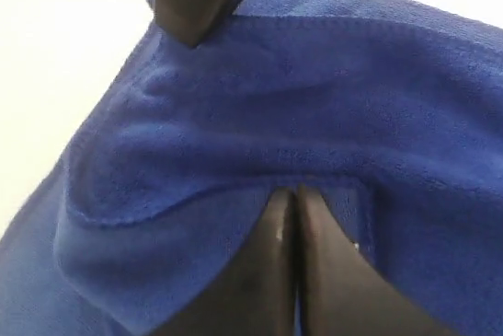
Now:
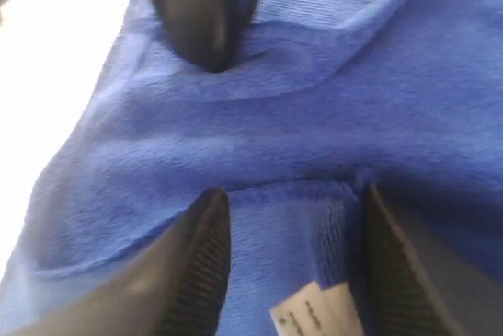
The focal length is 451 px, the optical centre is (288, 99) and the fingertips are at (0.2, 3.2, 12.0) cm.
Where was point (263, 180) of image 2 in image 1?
[274, 170]
